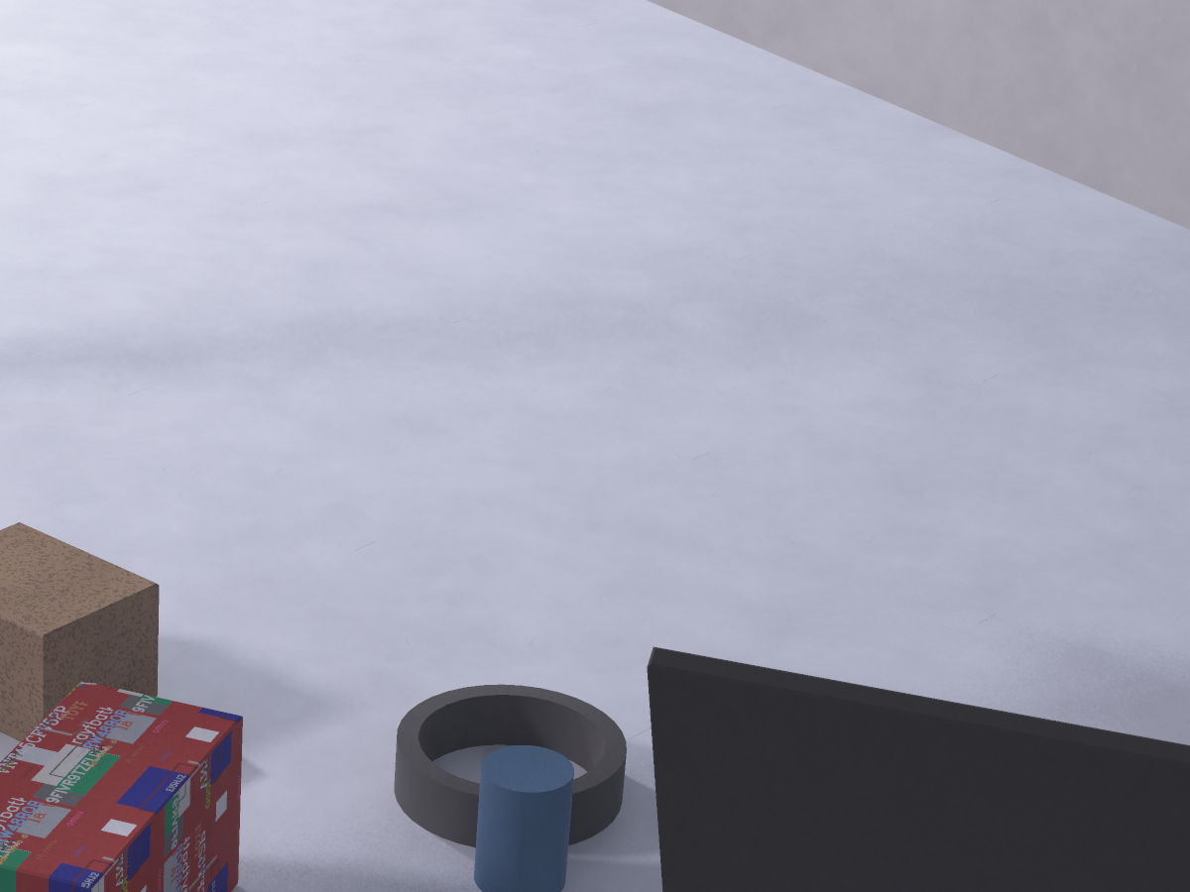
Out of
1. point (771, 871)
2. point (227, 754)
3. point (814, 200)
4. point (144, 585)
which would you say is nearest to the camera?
point (771, 871)

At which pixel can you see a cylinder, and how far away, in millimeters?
(524, 820), 1206 millimeters

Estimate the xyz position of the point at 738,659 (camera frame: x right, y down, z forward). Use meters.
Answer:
(0.064, 0.095, 1.417)

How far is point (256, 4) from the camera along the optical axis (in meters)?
2.278

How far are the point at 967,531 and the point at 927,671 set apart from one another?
0.152 metres

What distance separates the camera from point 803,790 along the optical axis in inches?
39.66

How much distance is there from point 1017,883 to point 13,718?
0.472m

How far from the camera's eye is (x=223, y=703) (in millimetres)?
1347

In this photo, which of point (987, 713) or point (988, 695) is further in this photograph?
point (988, 695)

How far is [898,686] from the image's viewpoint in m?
1.404

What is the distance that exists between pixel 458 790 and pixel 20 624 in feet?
0.633

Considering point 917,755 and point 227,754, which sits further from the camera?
point 227,754

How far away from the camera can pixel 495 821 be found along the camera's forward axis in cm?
121.0

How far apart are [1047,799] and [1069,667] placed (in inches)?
18.23

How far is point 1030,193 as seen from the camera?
2022 mm

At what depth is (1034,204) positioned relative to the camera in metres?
2.003

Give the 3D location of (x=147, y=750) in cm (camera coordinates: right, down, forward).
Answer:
(-16.4, 11.1, 115.9)

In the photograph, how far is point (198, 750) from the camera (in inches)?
45.75
